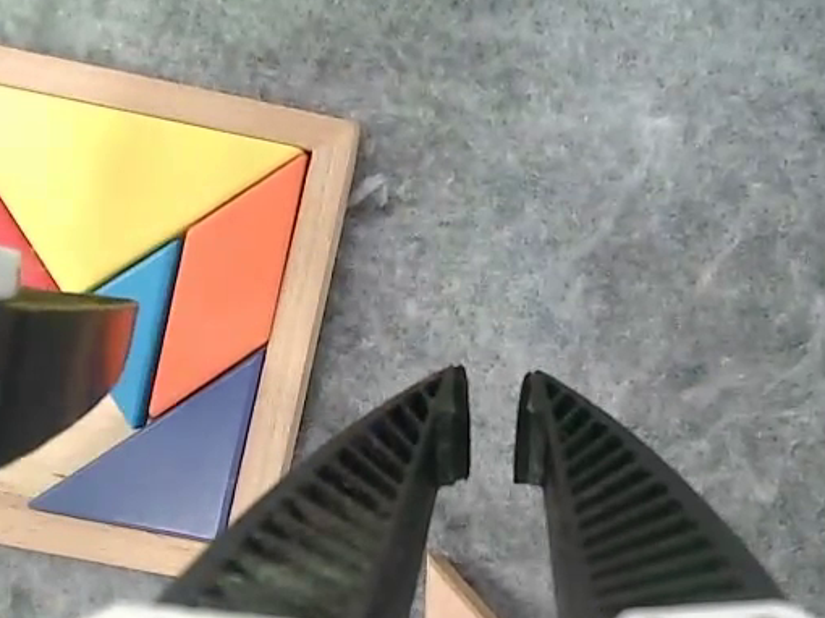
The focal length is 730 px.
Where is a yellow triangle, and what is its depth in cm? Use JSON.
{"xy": [101, 183], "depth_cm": 18.8}
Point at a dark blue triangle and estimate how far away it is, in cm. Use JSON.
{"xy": [165, 479], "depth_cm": 18.3}
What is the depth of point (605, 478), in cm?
10.4
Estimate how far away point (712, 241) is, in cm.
19.9
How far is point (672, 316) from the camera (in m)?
0.198
